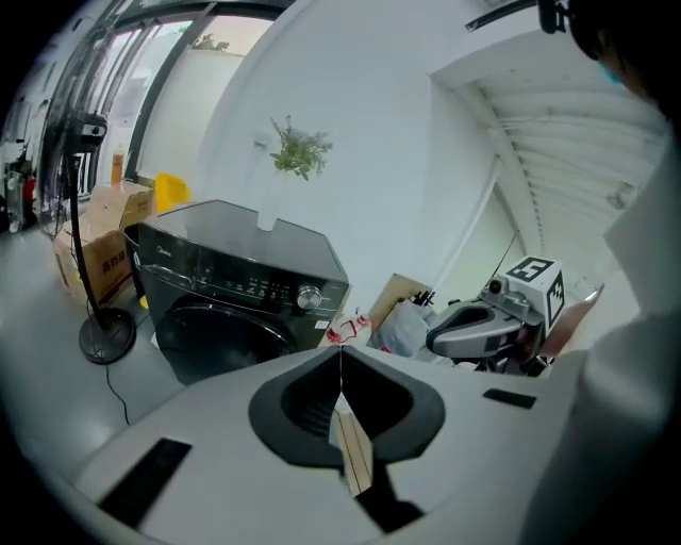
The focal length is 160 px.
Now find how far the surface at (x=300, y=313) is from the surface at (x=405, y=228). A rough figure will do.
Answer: Roughly 117 cm.
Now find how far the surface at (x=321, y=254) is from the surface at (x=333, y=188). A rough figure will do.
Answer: Roughly 66 cm.
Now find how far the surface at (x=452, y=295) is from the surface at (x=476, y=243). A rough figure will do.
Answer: Roughly 73 cm.
